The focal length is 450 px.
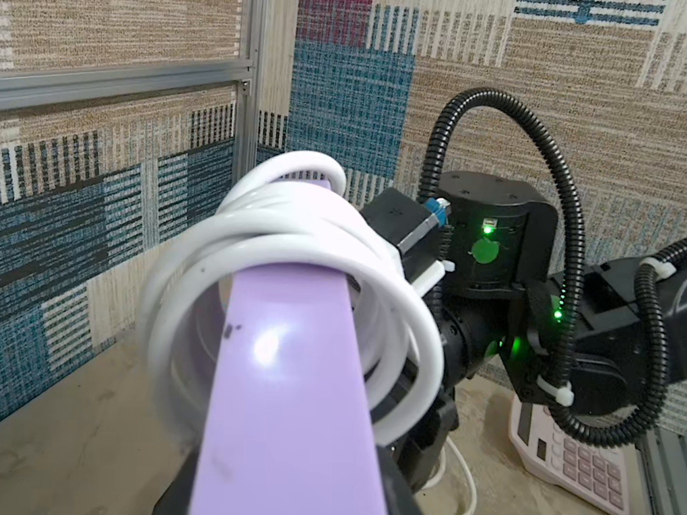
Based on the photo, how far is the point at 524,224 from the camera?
29.0cm

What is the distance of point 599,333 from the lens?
301mm

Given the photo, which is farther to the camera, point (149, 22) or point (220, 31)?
point (220, 31)

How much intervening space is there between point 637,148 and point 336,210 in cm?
60.9

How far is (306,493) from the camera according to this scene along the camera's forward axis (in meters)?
0.080

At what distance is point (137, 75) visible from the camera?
53.2 centimetres

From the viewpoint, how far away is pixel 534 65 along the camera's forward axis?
2.031 ft

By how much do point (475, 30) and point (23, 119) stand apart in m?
0.584

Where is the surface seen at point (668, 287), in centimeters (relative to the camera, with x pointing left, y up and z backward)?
(-19.5, -1.4, -30.7)

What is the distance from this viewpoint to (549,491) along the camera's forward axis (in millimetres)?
614

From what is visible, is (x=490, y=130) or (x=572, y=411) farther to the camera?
(x=490, y=130)

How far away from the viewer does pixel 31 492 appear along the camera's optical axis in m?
0.468

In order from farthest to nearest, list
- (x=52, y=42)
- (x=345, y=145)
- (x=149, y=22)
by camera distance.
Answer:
1. (x=345, y=145)
2. (x=149, y=22)
3. (x=52, y=42)

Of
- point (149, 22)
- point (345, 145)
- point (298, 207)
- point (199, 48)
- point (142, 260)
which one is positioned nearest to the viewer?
point (298, 207)

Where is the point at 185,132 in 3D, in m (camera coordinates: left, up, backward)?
(0.264, 0.193, -0.704)

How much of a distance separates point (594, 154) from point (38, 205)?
718 millimetres

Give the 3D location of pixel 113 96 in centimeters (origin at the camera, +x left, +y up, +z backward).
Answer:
(30.8, 20.1, -55.4)

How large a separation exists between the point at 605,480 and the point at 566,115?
434 mm

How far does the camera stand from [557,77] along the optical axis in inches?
24.24

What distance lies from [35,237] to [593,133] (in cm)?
72.7

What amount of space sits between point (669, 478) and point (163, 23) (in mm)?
881

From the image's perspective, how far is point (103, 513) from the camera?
0.469 meters

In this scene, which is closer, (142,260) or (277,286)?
(277,286)
